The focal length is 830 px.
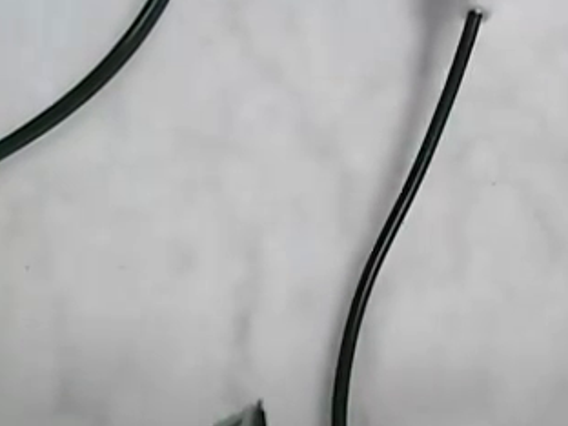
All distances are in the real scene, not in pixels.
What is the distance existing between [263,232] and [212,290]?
17mm

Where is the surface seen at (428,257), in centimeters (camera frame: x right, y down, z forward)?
(3.1, 0.9, 17.4)

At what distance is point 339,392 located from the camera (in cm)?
16.6

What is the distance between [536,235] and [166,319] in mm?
81

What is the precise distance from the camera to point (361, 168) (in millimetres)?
180

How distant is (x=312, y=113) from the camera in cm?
18.4

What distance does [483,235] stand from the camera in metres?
0.175

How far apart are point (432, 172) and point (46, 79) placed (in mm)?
87

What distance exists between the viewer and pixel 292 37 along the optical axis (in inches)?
7.37

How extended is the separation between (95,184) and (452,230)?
79mm

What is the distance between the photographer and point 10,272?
0.590 feet

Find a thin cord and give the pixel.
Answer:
[354, 330]

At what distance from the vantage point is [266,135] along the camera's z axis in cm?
18.5

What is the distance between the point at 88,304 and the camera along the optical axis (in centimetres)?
17.7

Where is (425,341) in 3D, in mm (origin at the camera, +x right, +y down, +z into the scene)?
(29, 27, 170)
